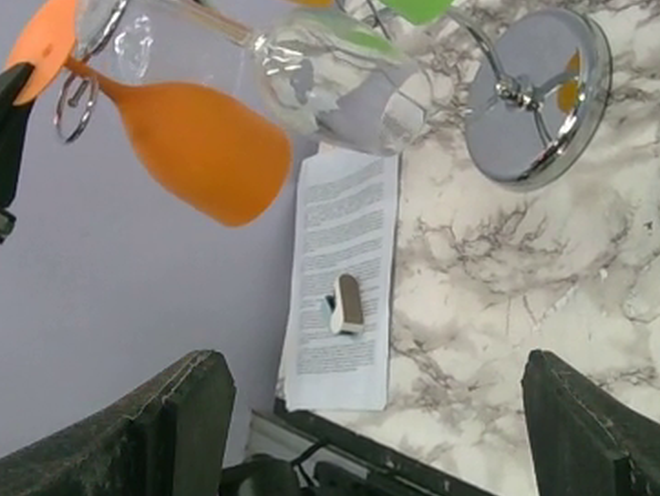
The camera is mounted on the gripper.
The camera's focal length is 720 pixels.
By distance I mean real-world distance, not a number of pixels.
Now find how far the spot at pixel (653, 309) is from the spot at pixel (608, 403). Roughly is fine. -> 379 millimeters
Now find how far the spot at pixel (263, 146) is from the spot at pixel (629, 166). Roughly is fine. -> 250 millimeters
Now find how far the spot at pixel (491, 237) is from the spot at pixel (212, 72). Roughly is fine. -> 287 millimeters
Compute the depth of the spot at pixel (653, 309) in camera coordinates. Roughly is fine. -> 441 millimeters
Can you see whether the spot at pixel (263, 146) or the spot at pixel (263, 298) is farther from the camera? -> The spot at pixel (263, 298)
